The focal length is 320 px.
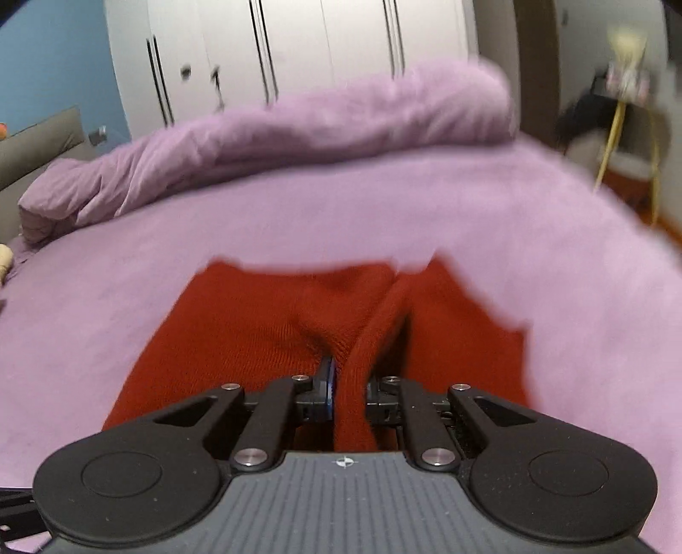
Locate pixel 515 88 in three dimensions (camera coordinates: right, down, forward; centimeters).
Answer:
(174.4, -209.4, 244.6)

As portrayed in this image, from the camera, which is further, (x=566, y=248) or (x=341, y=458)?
(x=566, y=248)

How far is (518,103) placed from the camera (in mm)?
2430

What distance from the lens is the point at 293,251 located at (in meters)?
0.355

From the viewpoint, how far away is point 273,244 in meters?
0.376

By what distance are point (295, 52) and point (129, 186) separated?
4.672 feet

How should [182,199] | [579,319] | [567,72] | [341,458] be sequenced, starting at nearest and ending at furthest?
[341,458], [579,319], [182,199], [567,72]

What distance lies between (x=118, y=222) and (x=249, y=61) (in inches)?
58.86

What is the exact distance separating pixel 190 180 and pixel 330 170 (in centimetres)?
37.0

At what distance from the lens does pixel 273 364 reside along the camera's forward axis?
0.160 meters

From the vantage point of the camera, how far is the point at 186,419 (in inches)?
2.81

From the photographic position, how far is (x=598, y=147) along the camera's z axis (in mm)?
1279

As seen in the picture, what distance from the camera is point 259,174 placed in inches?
26.02

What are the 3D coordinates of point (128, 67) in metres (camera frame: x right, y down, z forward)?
(-1.567, -1.585, 1.405)

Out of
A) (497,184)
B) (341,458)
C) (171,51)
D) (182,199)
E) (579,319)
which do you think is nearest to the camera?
(341,458)

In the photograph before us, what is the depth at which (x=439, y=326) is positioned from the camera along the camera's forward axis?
17.2cm

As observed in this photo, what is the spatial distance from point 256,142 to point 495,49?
3.304 m

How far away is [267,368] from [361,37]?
1.963m

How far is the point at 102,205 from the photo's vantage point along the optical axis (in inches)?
26.59

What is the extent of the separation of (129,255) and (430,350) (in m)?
0.524

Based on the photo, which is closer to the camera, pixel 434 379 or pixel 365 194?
pixel 434 379

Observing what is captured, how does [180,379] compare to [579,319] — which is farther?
[579,319]

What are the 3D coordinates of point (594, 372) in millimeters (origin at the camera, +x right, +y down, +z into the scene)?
(171, 57, 163)
